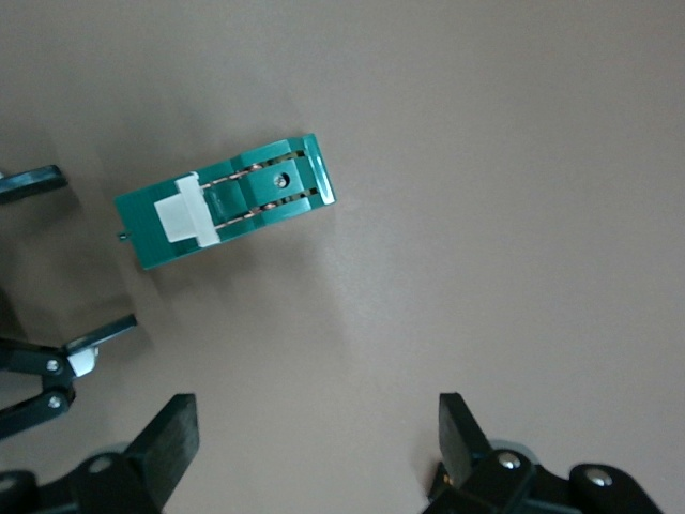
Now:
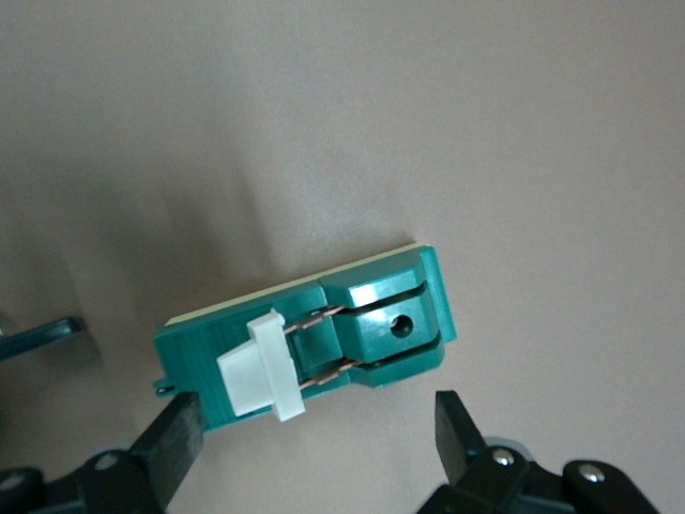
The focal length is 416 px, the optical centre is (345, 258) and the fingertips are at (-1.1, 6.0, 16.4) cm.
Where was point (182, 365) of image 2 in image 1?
[135, 218]
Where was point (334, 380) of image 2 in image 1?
[240, 223]
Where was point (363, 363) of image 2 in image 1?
[257, 207]
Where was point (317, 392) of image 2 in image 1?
[232, 236]
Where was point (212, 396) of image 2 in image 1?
[157, 238]
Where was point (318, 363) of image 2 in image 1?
[230, 213]
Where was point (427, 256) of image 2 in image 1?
[309, 139]
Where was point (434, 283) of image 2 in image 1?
[315, 160]
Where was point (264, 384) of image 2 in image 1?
[189, 223]
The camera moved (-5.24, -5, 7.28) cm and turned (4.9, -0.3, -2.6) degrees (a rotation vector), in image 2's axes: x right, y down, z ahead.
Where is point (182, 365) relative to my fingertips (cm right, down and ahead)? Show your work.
Same point in image 1: (135, 218)
Lens distortion: small
Corrected for the turn = (135, 218) rotated by (-4.9, 0.3, 2.6) degrees = (140, 244)
Disparity in y = 244 - 365 = -121 px
Pixels from centre = 244 - 258 = -14 px
Depth = (focal length * move down - pixels from centre * move ahead) / disparity = (416 * (-5) - (-14) * 7.28) / (-121) = (-2080 - (-101.92)) / (-121) = -1978.08 / (-121) = 16.3 cm
Right of the camera = (x - centre x) * depth / focal length = (182 - 345) * 16.3 / 416 = -6.4 cm
Down from the camera = (y - centre y) * depth / focal length = (365 - 258) * 16.3 / 416 = 4.2 cm
Offset = (right, down, depth) - fingertips = (-6.4, 4.2, 16.3) - (-1.1, 6.0, 16.4) = (-5.3, -1.8, -0.1) cm
Is that point where the fingertips would close? no
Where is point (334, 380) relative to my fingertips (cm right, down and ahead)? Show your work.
Same point in image 1: (240, 223)
Lens distortion: small
Corrected for the turn = (240, 223) rotated by (-4.9, 0.3, 2.6) degrees = (244, 254)
Disparity in y = 254 - 380 = -126 px
Pixels from centre = 254 - 258 = -4 px
Depth = (focal length * move down - pixels from centre * move ahead) / disparity = (416 * (-5) - (-4) * 7.28) / (-126) = (-2080 - (-29.12)) / (-126) = -2050.88 / (-126) = 16.3 cm
Right of the camera = (x - centre x) * depth / focal length = (334 - 345) * 16.3 / 416 = -0.4 cm
Down from the camera = (y - centre y) * depth / focal length = (380 - 258) * 16.3 / 416 = 4.8 cm
Offset = (right, down, depth) - fingertips = (-0.4, 4.8, 16.3) - (-1.1, 6.0, 16.4) = (0.7, -1.2, -0.1) cm
Is that point where the fingertips would close? maybe
